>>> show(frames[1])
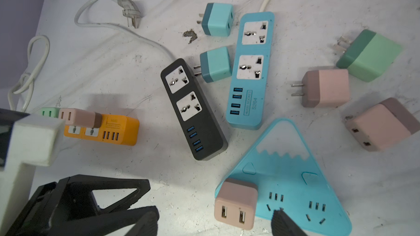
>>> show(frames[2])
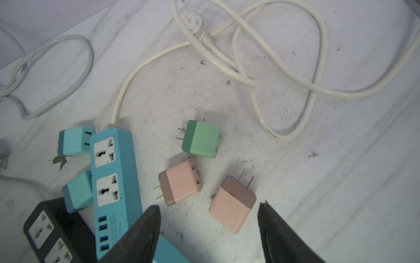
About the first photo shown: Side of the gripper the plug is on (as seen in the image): right
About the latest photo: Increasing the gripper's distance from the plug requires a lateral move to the right.
